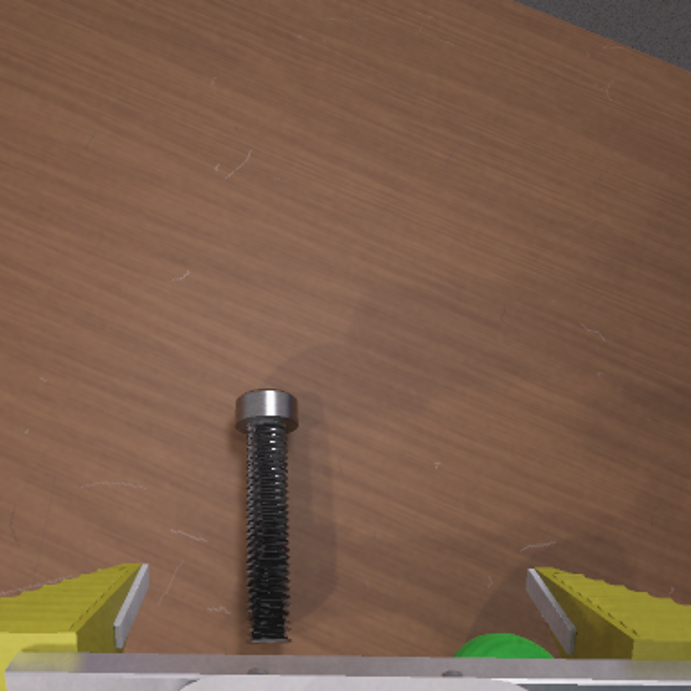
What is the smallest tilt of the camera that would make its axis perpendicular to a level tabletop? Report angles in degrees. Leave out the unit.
31

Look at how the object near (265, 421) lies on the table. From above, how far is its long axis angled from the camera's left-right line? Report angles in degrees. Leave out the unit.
86

